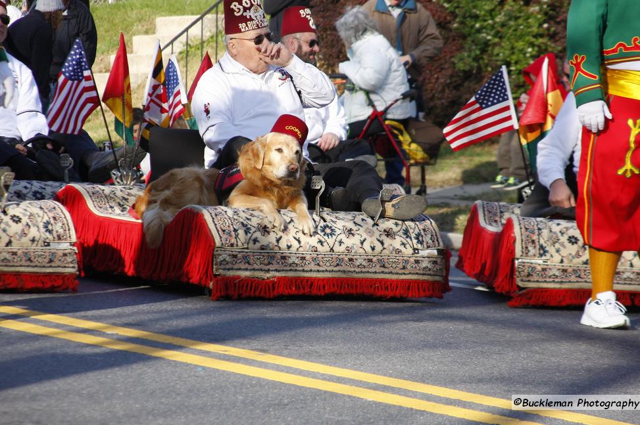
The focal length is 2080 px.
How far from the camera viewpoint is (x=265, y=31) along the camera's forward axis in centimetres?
1429

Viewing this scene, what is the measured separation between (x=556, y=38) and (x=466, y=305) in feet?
59.6

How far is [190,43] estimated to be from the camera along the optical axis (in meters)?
36.5

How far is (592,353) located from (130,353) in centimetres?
229

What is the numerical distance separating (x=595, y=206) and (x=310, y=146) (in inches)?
232

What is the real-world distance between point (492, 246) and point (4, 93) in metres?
4.37

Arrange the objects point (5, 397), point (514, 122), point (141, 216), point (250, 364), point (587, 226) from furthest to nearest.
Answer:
point (514, 122)
point (141, 216)
point (587, 226)
point (250, 364)
point (5, 397)

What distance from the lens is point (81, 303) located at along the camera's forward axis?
11327mm

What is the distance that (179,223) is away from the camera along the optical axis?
40.4ft

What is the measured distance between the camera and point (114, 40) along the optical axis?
1518 inches

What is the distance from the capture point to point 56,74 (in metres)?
24.5

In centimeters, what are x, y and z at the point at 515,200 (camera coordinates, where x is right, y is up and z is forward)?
(228, 14, 2425)

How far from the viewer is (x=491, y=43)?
1212 inches

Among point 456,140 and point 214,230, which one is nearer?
point 214,230

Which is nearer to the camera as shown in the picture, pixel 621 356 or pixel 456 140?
pixel 621 356

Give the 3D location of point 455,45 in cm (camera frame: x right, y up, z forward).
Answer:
(203, 250, 3113)

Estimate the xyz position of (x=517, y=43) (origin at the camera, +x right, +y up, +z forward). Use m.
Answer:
(2.90, 2.48, 30.42)

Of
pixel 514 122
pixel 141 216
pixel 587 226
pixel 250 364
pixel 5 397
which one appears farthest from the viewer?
pixel 514 122

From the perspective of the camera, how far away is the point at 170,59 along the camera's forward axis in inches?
776

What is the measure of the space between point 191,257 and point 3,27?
648 cm

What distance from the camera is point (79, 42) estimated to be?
738 inches

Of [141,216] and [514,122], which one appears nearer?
[141,216]

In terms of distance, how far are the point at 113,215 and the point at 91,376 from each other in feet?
19.5
